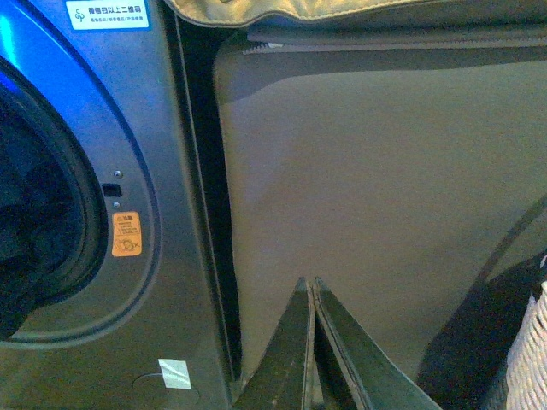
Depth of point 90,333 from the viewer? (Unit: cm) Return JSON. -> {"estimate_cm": 48.7}
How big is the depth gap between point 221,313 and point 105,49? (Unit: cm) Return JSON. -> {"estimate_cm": 19.5}
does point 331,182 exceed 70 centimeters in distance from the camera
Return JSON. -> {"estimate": false}
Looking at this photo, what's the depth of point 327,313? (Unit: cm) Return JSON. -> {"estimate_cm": 8.1}
